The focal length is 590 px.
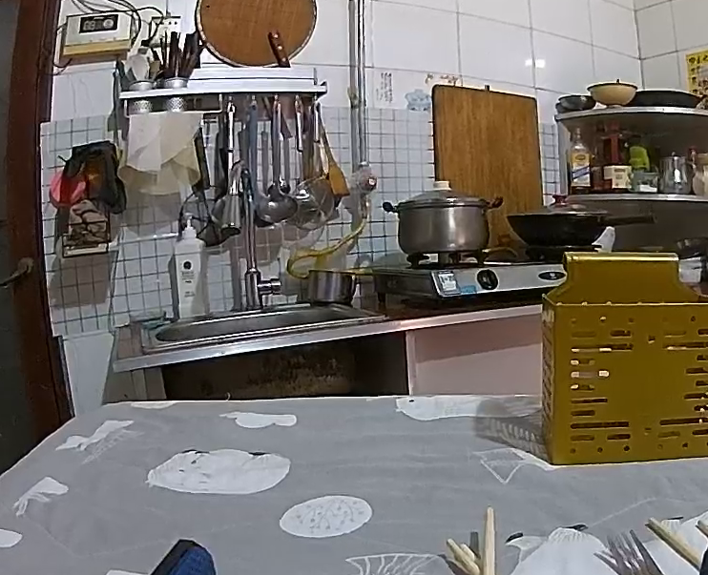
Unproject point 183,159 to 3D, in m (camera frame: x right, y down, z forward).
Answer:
(-0.454, -0.344, 1.498)

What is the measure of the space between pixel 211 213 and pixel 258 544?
1.370 metres

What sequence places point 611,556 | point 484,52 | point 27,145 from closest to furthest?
point 611,556 → point 27,145 → point 484,52

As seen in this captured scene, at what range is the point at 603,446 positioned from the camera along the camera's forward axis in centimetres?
42.5

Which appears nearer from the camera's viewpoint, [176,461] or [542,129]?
[176,461]

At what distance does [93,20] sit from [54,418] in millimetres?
1126

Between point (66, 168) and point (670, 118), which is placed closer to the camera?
point (66, 168)

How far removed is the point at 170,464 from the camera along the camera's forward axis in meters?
0.475

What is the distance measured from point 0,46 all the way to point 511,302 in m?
1.642

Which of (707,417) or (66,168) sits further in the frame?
(66,168)

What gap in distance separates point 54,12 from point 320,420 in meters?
1.557

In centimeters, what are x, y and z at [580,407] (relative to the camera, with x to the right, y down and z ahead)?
(17.5, 9.1, 42.6)

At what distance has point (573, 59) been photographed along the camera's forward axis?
7.041ft

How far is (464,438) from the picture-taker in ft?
1.639

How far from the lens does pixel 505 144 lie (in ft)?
6.574

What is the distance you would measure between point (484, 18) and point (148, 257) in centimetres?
141.5

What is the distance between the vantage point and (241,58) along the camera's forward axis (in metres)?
1.655

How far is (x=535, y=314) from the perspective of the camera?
145.6cm

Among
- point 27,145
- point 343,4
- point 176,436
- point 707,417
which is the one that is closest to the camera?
point 707,417

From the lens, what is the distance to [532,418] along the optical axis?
21.06 inches

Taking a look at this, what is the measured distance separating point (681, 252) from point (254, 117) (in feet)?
5.379

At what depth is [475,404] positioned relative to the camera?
1.902ft

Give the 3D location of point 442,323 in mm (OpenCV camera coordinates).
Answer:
(191, 78, 1273)
